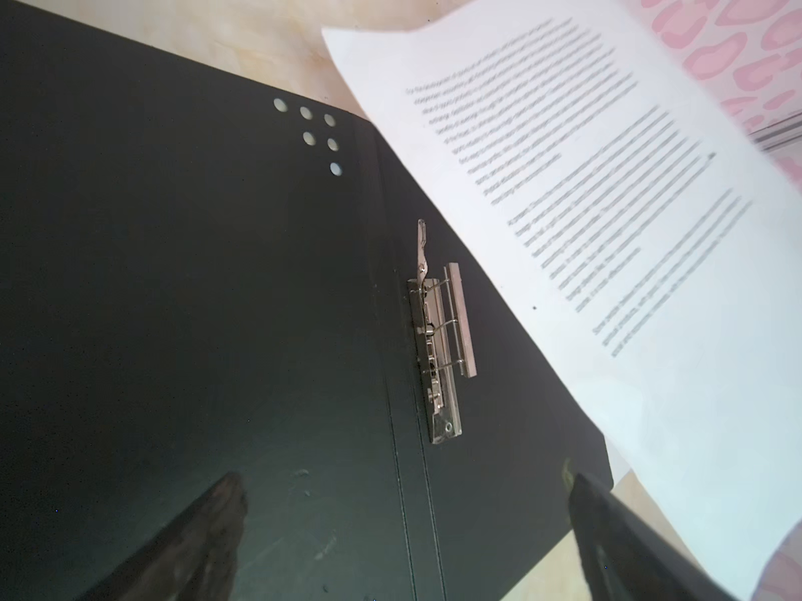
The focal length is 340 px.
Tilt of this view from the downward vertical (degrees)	39
